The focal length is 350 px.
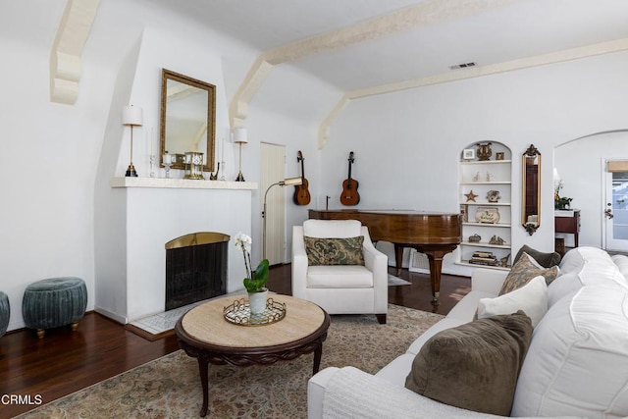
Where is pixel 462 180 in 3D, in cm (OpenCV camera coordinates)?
(227, -45, 533)

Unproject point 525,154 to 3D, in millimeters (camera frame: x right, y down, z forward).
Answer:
(2865, -744, 4730)

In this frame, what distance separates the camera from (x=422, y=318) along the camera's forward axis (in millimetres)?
3398

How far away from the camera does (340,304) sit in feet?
10.5

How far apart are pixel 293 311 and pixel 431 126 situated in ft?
13.7

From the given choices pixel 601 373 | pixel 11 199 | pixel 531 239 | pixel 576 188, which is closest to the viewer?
pixel 601 373

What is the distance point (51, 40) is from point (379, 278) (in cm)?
361

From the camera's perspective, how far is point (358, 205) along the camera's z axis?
20.5 feet

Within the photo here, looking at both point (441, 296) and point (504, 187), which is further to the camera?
point (504, 187)

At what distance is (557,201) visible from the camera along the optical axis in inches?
283

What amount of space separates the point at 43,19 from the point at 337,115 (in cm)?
442

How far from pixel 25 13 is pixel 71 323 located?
262 centimetres

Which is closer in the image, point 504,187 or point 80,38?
point 80,38

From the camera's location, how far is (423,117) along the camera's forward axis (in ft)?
18.2

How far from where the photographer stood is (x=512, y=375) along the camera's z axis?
3.32ft

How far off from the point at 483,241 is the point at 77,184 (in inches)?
207

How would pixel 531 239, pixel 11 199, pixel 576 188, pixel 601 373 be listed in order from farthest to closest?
1. pixel 576 188
2. pixel 531 239
3. pixel 11 199
4. pixel 601 373

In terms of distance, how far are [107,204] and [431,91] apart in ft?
15.4

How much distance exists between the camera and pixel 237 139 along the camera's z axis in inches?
172

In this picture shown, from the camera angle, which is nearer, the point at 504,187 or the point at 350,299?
the point at 350,299

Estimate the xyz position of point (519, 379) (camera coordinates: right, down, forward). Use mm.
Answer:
(603, 498, 1024)

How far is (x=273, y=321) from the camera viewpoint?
7.11 ft

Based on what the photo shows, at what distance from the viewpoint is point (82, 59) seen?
332 cm
